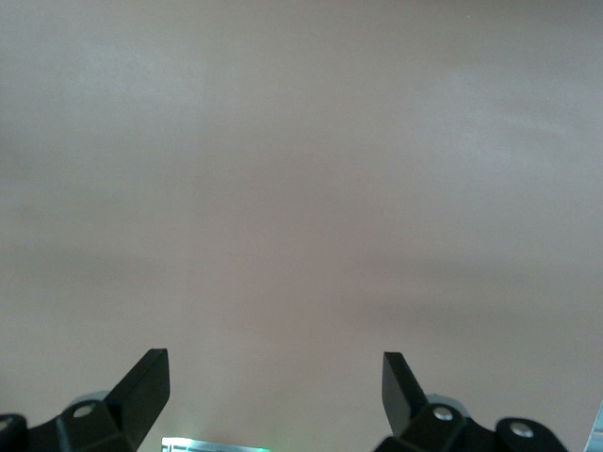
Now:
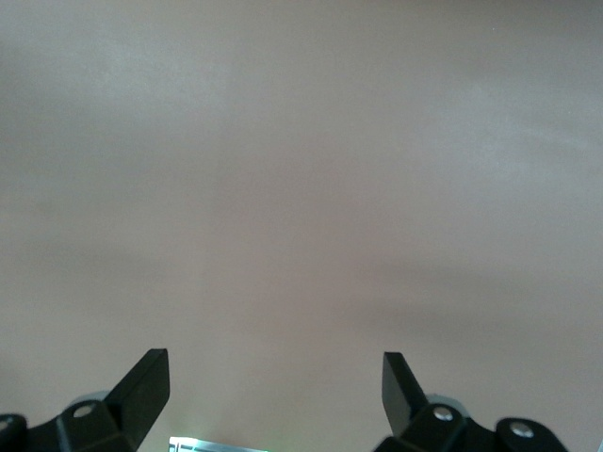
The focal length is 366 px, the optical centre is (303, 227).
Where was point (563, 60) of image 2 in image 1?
[539, 46]
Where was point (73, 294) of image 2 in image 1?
[58, 298]
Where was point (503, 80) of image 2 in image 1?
[480, 68]
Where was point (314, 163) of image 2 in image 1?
[294, 157]
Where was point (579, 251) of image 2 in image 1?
[563, 237]
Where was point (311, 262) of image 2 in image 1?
[296, 257]
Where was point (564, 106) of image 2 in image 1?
[542, 92]
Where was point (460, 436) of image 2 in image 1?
on the gripper
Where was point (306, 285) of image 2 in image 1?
[292, 281]
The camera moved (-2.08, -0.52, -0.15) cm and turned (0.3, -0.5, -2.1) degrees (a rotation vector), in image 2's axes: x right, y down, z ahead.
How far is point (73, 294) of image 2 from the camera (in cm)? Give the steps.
In image 1: (58, 298)
Lens distortion: small
With the camera's turn undone = (58, 298) rotated by (-0.3, 0.5, 2.1) degrees = (60, 291)
Shift in x = 60 - 73 = -13 px
Pixels from centre = 60 - 303 = -243 px
Depth = (focal length * move right - pixels from centre * move ahead) / shift = (366 * (-2.08) - (-243) * (-0.15)) / (-13) = (-761.28 - 36.45) / (-13) = -797.73 / (-13) = 61.4 cm
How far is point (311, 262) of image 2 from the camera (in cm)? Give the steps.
In image 1: (296, 257)
Lens distortion: small
With the camera's turn undone = (296, 257) rotated by (-0.3, 0.5, 2.1) degrees = (298, 259)
Shift in x = 298 - 311 = -13 px
Pixels from centre = 298 - 303 = -5 px
Depth = (focal length * move right - pixels from centre * move ahead) / shift = (366 * (-2.08) - (-5) * (-0.15)) / (-13) = (-761.28 - 0.75) / (-13) = -762.03 / (-13) = 58.6 cm
